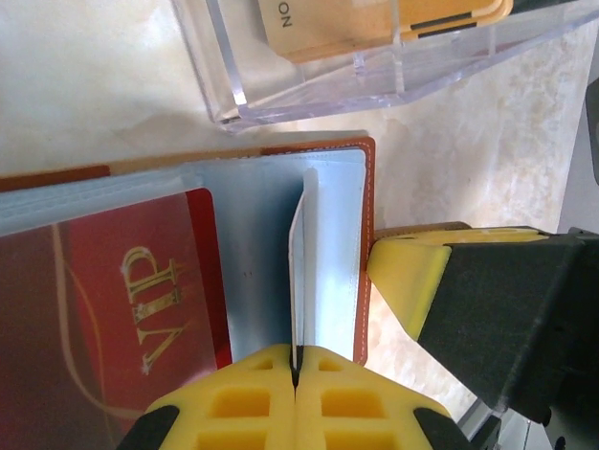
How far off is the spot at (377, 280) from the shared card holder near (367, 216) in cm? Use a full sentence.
Taking depth into account, the shared card holder near (367, 216) and the spot at (377, 280) are 2.6 centimetres apart.
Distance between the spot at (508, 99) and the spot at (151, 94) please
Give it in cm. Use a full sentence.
From the spot at (508, 99) to the spot at (151, 94) it is 24.3 centimetres.
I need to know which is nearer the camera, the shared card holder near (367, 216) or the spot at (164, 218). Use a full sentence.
Of the shared card holder near (367, 216) and the spot at (164, 218), the camera is closer to the spot at (164, 218).
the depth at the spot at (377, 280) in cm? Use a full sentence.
The spot at (377, 280) sits 15.4 centimetres from the camera.
